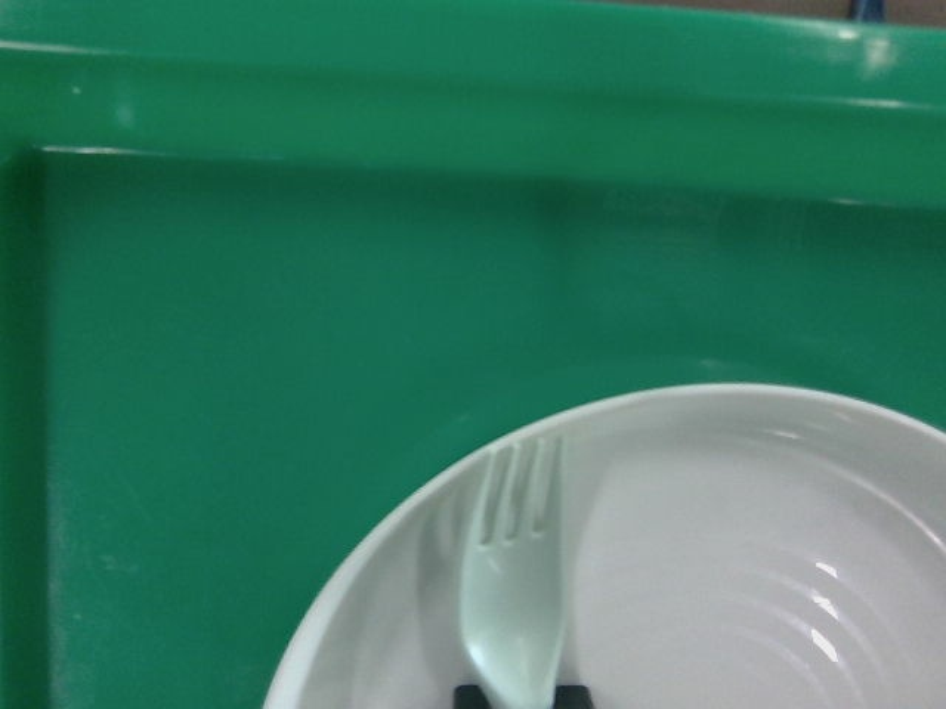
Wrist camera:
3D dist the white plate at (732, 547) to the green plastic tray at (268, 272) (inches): 4.5
